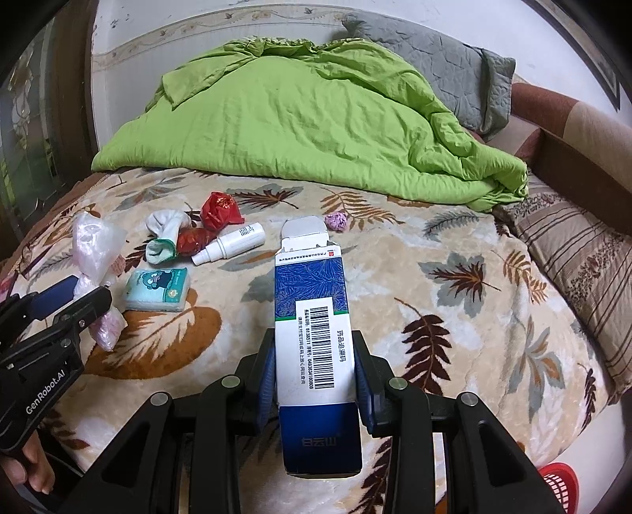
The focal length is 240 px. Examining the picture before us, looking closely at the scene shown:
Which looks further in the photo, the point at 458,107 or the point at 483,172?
the point at 458,107

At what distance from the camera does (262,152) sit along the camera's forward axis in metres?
0.472

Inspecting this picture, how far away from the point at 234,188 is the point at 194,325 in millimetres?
325

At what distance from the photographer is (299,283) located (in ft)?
0.379

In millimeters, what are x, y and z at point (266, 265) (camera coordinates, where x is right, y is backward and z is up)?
(-55, -293, 9)

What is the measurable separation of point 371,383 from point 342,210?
374mm

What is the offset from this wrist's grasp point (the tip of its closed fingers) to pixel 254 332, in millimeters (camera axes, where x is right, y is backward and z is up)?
(-55, -90, -19)

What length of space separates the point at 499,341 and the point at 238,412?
0.301m

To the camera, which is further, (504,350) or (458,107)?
(458,107)

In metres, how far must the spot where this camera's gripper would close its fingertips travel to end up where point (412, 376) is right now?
0.126

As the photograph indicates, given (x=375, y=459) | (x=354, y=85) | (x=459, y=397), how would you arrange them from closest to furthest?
(x=459, y=397)
(x=375, y=459)
(x=354, y=85)

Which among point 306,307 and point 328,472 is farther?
point 306,307

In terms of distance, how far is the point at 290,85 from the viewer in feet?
1.646

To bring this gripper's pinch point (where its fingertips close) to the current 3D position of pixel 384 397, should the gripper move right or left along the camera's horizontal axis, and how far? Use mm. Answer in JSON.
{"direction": "right", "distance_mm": 23}

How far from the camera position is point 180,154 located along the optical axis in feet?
1.536

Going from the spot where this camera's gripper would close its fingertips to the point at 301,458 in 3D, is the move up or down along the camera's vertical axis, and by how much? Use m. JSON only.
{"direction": "down", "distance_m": 0.038}

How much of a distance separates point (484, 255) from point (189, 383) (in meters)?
0.475

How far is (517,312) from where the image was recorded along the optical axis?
0.257 metres

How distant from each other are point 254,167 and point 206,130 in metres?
0.170

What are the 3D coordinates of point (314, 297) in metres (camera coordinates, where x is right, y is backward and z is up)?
(0.001, -0.111, -0.011)

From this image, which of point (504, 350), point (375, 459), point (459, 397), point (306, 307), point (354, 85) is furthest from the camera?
point (354, 85)

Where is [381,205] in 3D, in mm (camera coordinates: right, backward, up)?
(132, -437, 128)

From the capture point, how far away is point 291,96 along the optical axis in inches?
19.58

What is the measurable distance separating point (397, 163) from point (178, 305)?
566 mm

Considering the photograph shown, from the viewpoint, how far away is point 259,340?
21.4 cm

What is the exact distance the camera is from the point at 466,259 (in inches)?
13.78

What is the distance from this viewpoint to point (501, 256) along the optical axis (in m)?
0.367
